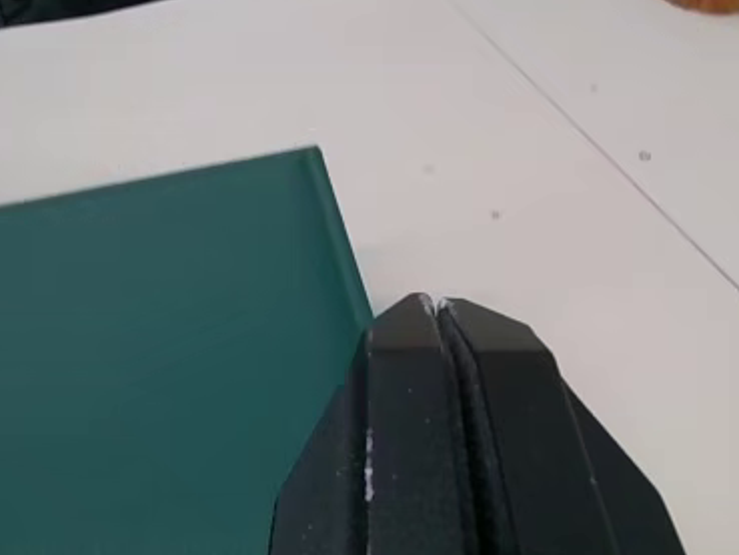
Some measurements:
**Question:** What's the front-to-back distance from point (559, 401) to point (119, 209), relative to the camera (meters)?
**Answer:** About 0.230 m further away.

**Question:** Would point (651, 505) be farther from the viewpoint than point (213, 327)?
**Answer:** No

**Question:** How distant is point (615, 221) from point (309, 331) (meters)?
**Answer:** I'd say 0.210 m.

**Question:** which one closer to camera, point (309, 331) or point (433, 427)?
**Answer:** Point (433, 427), it seems.

